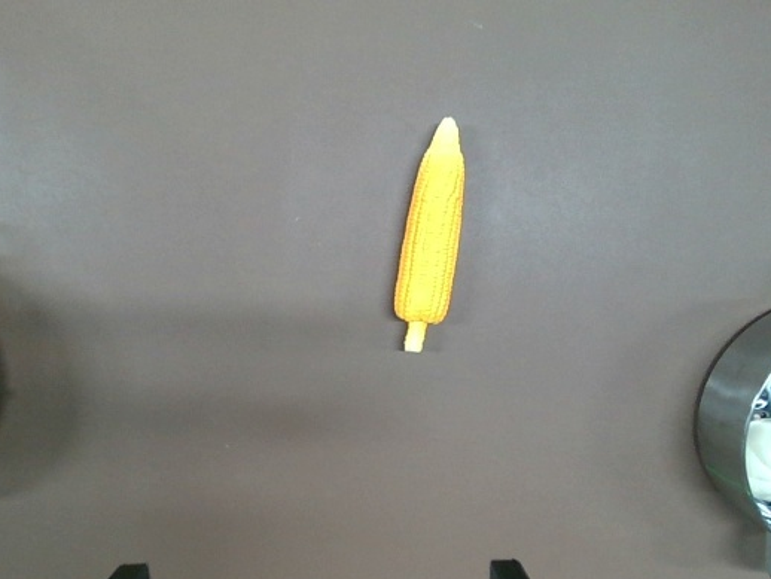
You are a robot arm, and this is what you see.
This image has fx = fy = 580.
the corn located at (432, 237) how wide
47 mm
